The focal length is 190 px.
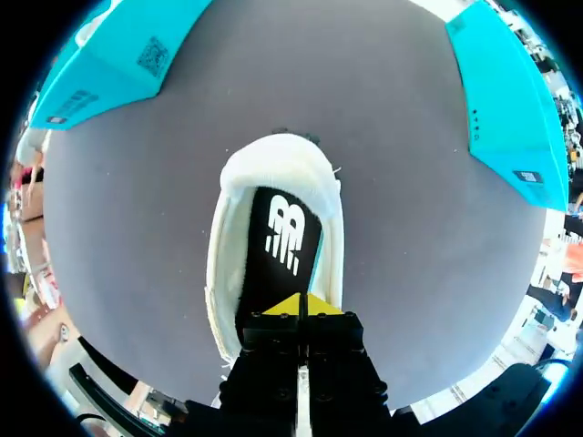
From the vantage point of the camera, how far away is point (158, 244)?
0.573ft

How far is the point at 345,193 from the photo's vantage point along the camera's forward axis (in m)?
0.179

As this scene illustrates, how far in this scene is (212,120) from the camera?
15.5 cm

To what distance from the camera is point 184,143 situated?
0.157m

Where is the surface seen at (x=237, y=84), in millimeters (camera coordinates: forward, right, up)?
(149, -68, 143)

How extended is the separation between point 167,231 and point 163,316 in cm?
13.3

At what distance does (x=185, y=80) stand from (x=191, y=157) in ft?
0.335

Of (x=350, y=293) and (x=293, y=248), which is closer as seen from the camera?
(x=293, y=248)

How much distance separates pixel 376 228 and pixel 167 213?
0.224 meters

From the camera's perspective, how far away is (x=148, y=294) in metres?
0.186

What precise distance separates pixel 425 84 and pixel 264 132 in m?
0.214

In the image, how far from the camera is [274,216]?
147mm

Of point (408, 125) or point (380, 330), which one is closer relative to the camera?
point (408, 125)

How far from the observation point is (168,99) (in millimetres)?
143

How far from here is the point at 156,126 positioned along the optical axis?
148mm

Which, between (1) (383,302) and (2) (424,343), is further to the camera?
(2) (424,343)

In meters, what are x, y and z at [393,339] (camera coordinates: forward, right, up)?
(0.225, 0.132, -0.170)

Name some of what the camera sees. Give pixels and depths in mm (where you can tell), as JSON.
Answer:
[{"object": "shoe", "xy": [272, 177]}, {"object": "black insole", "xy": [283, 237], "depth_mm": 147}]
